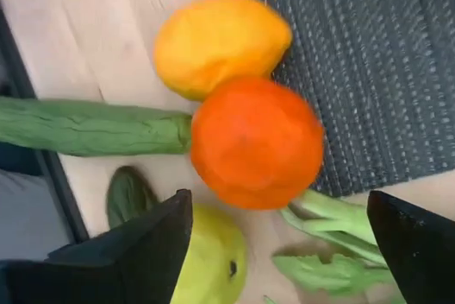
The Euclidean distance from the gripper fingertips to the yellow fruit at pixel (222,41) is 9 cm.
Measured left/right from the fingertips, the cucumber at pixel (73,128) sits 13 cm left.
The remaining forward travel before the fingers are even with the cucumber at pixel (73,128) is 8 cm.
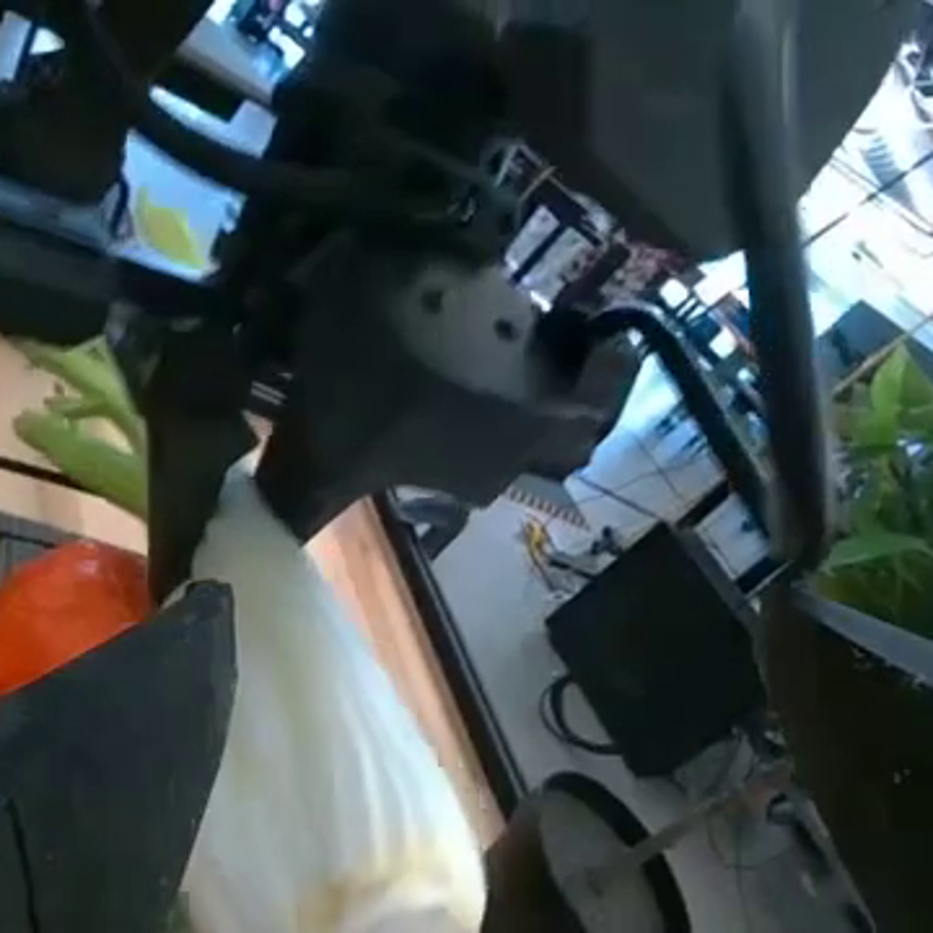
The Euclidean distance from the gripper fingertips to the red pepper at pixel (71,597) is 18 cm.
